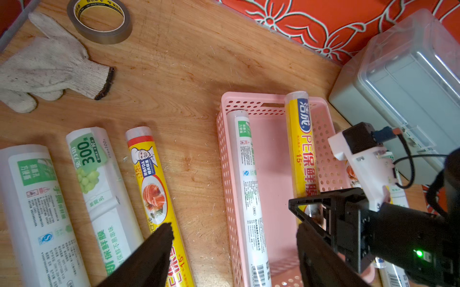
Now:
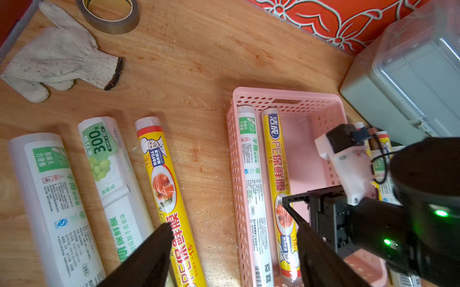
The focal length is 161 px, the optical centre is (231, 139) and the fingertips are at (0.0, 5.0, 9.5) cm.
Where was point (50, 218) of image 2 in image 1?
[34, 233]
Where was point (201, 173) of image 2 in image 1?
[192, 183]
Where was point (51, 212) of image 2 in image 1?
[35, 227]
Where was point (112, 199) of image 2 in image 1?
[100, 212]
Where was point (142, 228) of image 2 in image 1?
[131, 241]
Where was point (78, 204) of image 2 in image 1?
[64, 218]
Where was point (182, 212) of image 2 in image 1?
[173, 222]
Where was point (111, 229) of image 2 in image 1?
[98, 242]
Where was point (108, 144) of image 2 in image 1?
[97, 155]
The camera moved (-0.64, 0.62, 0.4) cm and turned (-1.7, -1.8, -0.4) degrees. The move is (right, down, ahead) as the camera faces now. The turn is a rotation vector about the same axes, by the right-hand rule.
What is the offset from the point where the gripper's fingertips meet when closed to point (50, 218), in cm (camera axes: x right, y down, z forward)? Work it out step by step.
Same point in image 1: (34, 233)
Lens distortion: small
With the camera's turn undone = (34, 233) rotated by (1.7, 1.8, 0.4) degrees = (49, 222)
Parallax in y = 222 − 218 = 4 px, too small to triangulate
Estimated depth ≈ 19.4 cm
Right of the camera ≈ -21.9 cm
Down from the camera ≈ 8.9 cm
From the fingertips = (right, down, depth) − fingertips = (-21.9, 8.9, 19.4) − (0.0, 5.0, 9.5) = (-21.9, 3.9, 9.9) cm
Between the fingers? no
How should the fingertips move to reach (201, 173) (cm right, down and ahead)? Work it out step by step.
Same point in image 1: (192, 183)
Lens distortion: small
With the camera's turn undone = (192, 183) rotated by (1.7, 1.8, 0.4) degrees = (197, 177)
Parallax in x = 197 − 201 = -4 px, too small to triangulate
Estimated depth ≈ 30.8 cm
Right of the camera ≈ -5.9 cm
Down from the camera ≈ 6.2 cm
From the fingertips = (right, down, depth) − fingertips = (-5.9, 6.2, 30.8) − (0.0, 5.0, 9.5) = (-5.9, 1.2, 21.3) cm
Between the fingers? no
